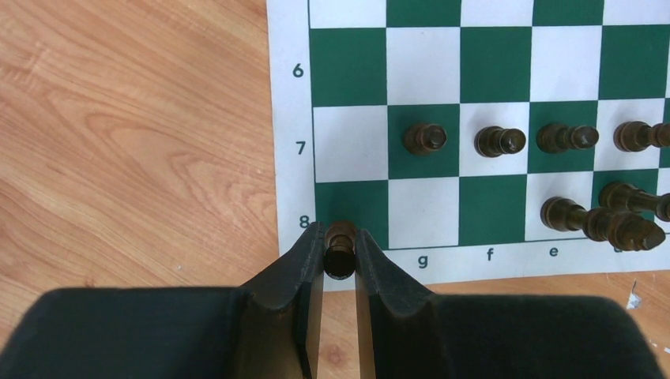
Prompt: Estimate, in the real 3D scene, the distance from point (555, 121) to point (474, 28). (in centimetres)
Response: roughly 6.4cm

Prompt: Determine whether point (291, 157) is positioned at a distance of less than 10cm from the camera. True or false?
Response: false

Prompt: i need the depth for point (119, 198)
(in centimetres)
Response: roughly 16.7cm

